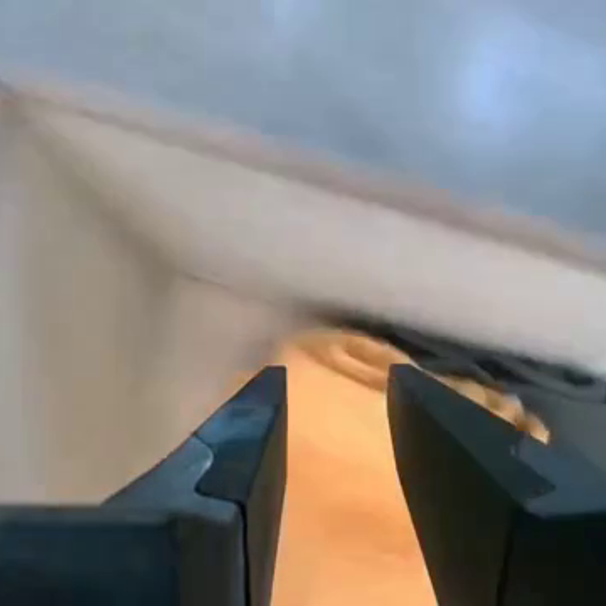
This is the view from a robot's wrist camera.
Would the hand remain short of the towel at pixel [340, 472] following a 5 centimeters forward move along its axis?

yes

Does the hand's line of travel pass the towel at pixel [340, 472] at a distance of 5 centimeters or less?

no

